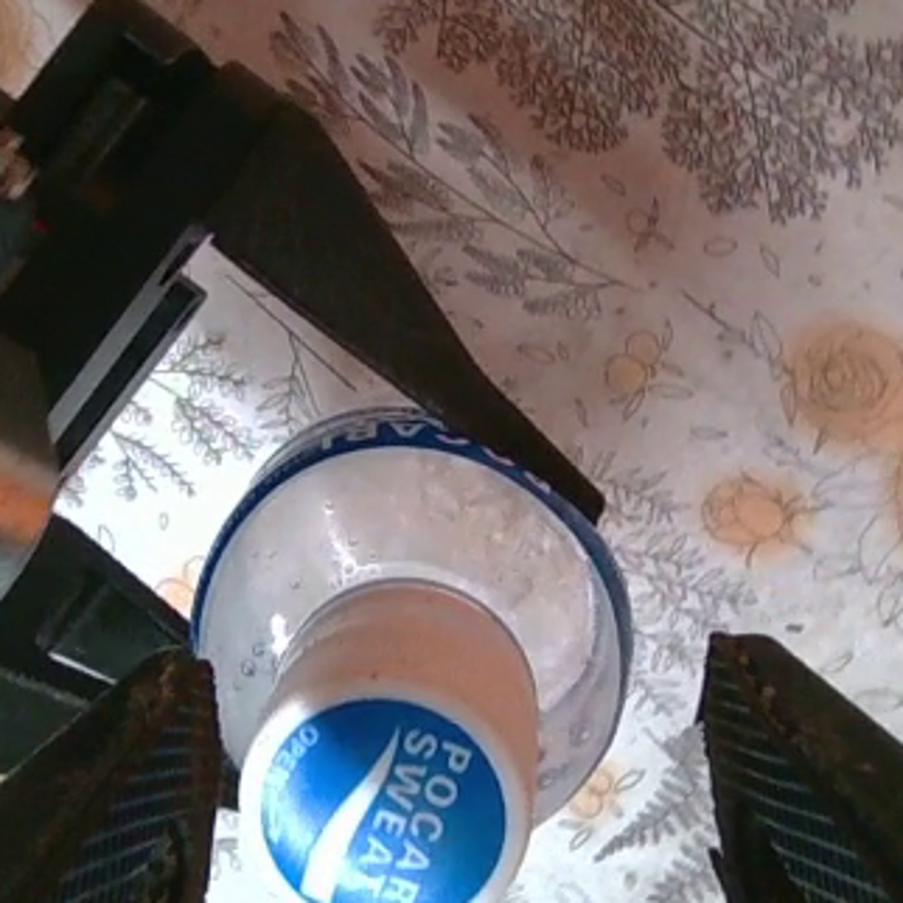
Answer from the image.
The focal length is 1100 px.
offset fingertips→the blue cap @ (382,809), gripper frame, all three axes
In meters, please. Positive means left and up and forward. [0.008, -0.021, 0.005]
